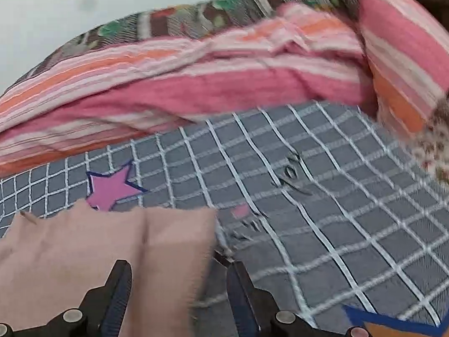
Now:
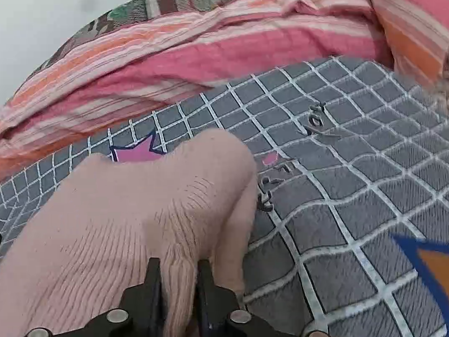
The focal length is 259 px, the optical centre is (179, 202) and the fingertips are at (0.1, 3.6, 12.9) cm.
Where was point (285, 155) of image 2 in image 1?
[255, 208]
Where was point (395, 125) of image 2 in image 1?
[367, 183]
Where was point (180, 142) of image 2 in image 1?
[154, 178]
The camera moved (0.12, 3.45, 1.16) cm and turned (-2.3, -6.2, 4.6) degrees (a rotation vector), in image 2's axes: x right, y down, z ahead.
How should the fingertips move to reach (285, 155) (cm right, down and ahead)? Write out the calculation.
Match in image 1: (255, 208)
Lens distortion: too large to triangulate
Estimated depth ~ 23.6 cm
Right of the camera ~ 10.5 cm
Down from the camera ~ -4.6 cm
Offset = (right, down, depth) - fingertips = (10.5, -4.6, 23.6) - (0.1, 3.6, 12.9) = (10.4, -8.2, 10.7) cm
Between the fingers? no
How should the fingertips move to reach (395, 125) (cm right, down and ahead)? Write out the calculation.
Match in image 1: (367, 183)
Lens distortion: too large to triangulate
Estimated depth ~ 19.6 cm
Right of the camera ~ 23.3 cm
Down from the camera ~ -8.3 cm
Offset = (right, down, depth) - fingertips = (23.3, -8.3, 19.6) - (0.1, 3.6, 12.9) = (23.2, -11.9, 6.7) cm
Between the fingers? no
